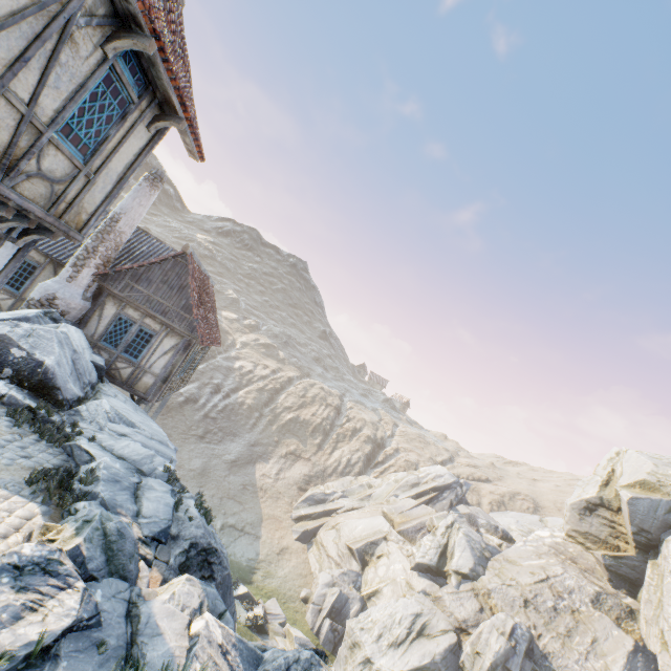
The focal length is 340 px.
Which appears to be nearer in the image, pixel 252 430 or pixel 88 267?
pixel 88 267

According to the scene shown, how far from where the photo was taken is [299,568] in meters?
25.5

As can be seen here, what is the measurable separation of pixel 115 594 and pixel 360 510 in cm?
3054

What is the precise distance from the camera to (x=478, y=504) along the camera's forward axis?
40.6 meters

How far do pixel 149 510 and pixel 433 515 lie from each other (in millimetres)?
27125

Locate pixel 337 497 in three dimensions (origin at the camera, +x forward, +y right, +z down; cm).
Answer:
(3428, 16, 1655)

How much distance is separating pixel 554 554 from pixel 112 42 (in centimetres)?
3304

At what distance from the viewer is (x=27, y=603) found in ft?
11.7

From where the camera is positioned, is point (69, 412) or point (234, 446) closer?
point (69, 412)

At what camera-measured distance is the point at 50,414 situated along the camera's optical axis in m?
7.82

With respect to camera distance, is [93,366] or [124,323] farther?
[124,323]

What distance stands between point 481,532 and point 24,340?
31797 millimetres

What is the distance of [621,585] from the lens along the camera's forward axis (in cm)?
2059

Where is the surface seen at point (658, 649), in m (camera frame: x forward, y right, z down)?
(16.72, 16.12, 15.65)

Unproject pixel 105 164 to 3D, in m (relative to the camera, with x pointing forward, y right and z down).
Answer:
(5.75, -3.94, -2.94)

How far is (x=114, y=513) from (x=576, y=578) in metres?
27.3

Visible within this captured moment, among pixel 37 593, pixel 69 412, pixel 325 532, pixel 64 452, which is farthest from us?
pixel 325 532

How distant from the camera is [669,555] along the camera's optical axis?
18.8 meters

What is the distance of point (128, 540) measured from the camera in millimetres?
5184

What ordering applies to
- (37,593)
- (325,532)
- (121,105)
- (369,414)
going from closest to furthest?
1. (37,593)
2. (121,105)
3. (325,532)
4. (369,414)

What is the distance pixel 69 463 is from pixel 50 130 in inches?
243

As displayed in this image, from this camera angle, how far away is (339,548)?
2725 centimetres

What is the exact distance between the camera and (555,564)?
2259cm
